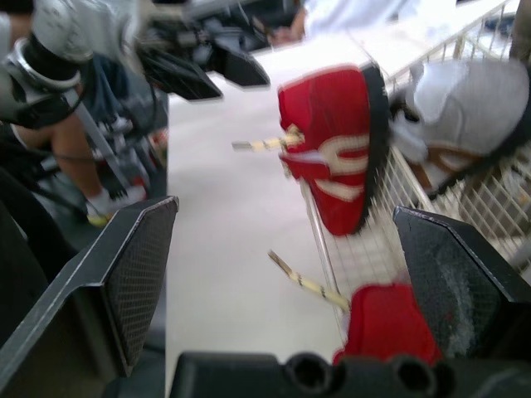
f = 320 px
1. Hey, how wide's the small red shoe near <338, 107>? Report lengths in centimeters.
~7.3 centimeters
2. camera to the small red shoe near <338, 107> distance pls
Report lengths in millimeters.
~210 millimeters
